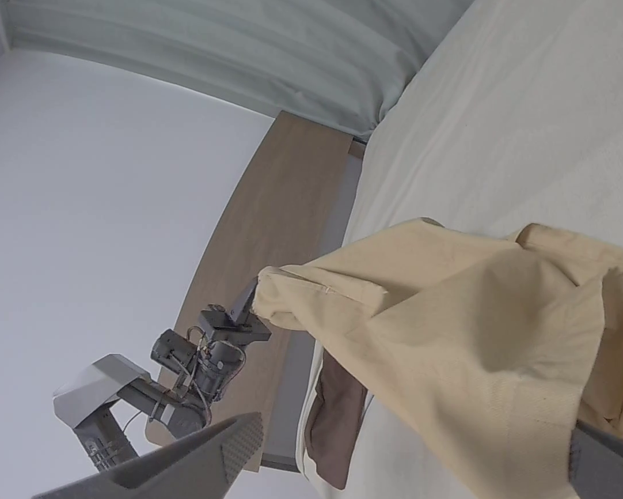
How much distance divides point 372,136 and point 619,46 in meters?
1.265

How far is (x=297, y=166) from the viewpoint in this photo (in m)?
1.356

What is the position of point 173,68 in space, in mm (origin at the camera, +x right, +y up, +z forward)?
(-730, 879, 1367)

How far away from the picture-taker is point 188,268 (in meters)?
1.156

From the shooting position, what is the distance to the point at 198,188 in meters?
1.306

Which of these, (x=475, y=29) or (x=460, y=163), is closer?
(x=460, y=163)

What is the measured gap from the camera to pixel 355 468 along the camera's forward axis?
45.8cm

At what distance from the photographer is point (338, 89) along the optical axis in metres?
1.299

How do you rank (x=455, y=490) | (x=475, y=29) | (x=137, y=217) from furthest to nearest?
(x=137, y=217), (x=475, y=29), (x=455, y=490)

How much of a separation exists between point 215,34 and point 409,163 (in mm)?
1118

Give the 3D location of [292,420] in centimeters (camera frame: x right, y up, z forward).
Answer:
(-9.0, -57.0, 94.0)

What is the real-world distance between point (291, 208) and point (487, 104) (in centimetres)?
92.4

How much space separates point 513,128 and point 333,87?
3.716ft

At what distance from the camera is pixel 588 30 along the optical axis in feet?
0.722

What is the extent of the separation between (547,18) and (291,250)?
1057 millimetres

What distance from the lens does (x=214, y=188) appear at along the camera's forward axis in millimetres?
1320

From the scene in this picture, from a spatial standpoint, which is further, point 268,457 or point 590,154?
point 268,457

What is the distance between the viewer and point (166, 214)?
4.042ft

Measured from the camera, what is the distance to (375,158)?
3.849 ft

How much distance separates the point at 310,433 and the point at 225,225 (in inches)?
32.61

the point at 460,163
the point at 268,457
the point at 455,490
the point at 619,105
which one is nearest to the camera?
the point at 619,105

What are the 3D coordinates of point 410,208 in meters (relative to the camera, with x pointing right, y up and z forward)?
(0.209, 0.090, 0.617)
